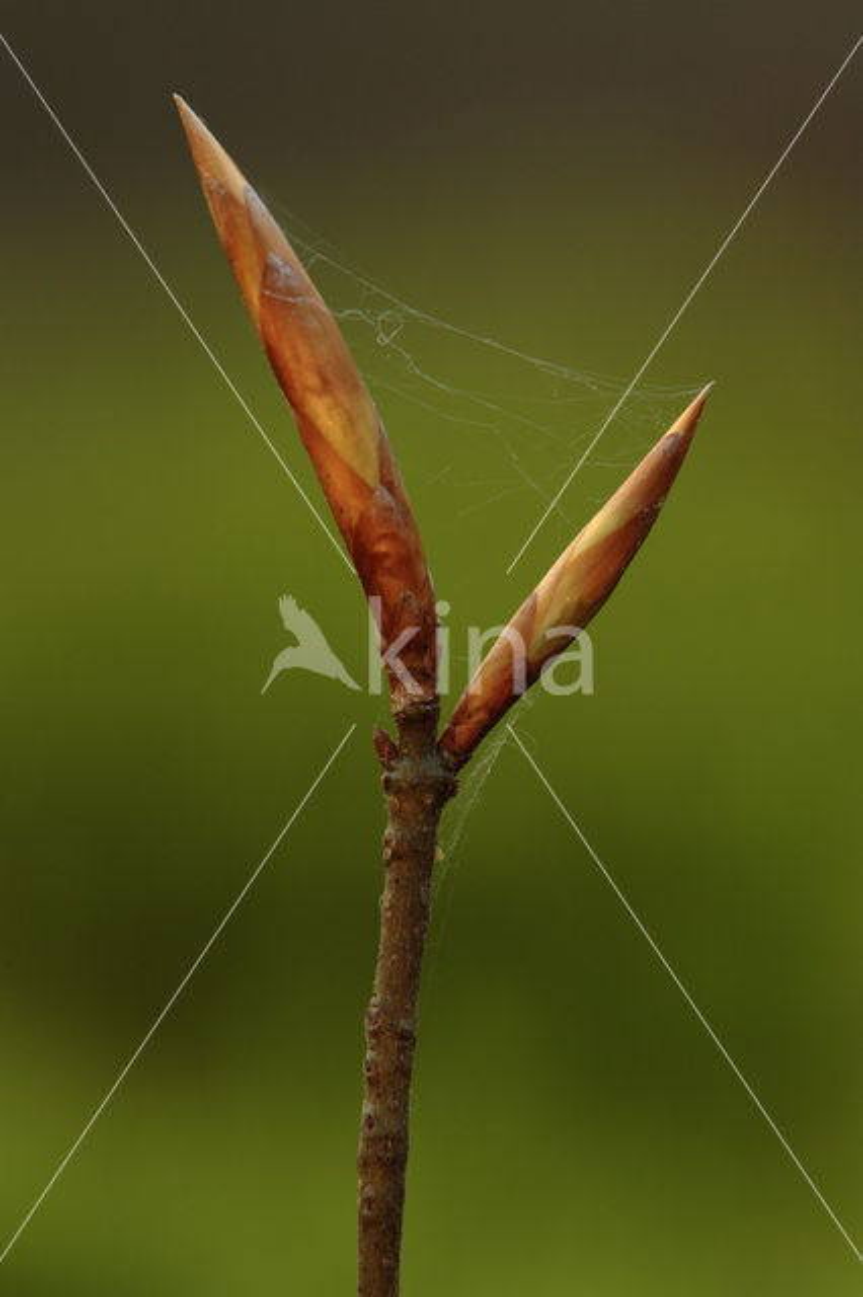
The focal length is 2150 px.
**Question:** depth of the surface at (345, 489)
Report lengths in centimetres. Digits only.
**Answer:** 7.2

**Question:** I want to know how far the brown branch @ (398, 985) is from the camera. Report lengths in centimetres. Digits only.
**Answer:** 7.3

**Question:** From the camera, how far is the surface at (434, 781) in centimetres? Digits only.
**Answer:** 7.5

